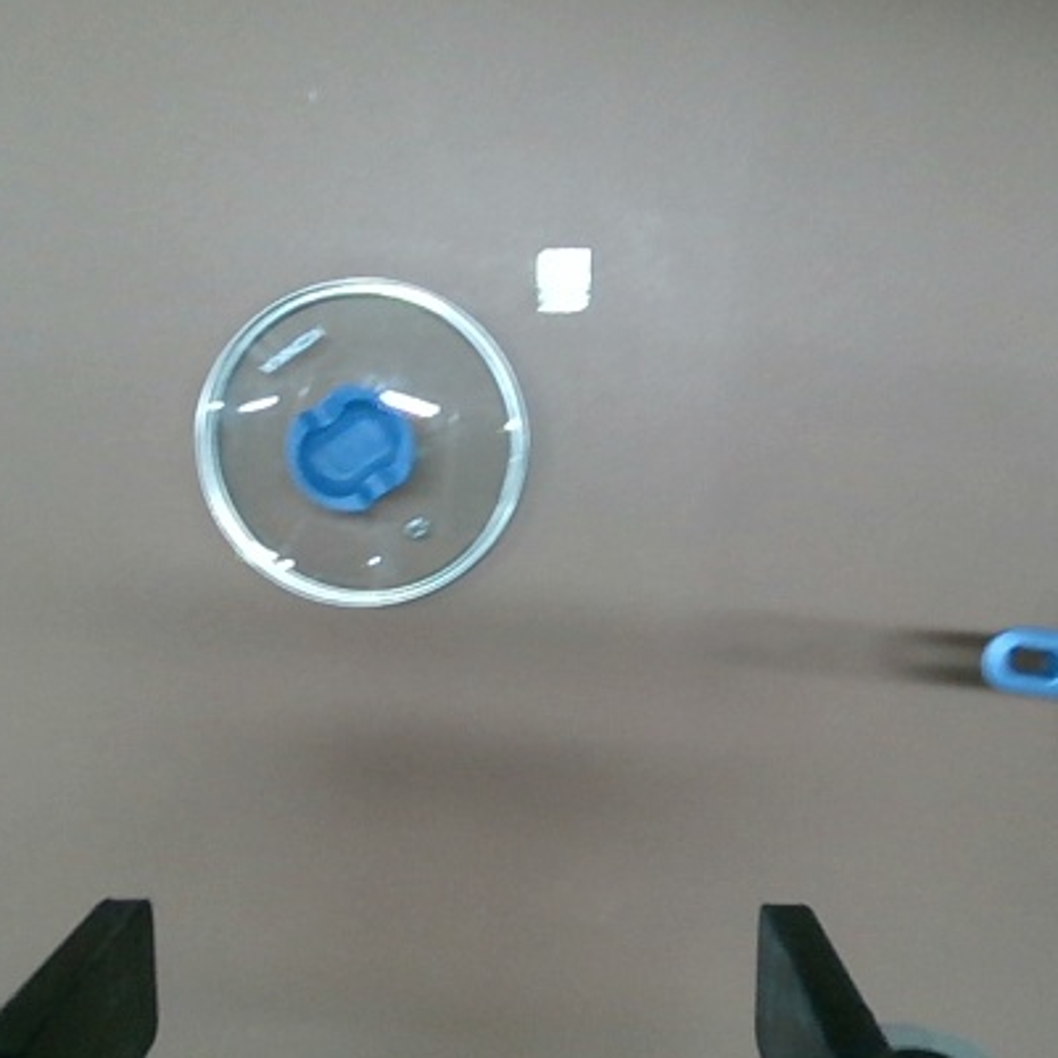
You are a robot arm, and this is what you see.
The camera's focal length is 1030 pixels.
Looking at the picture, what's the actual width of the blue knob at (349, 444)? Roughly 6.0cm.
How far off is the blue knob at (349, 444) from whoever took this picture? Its depth is about 49.6cm.
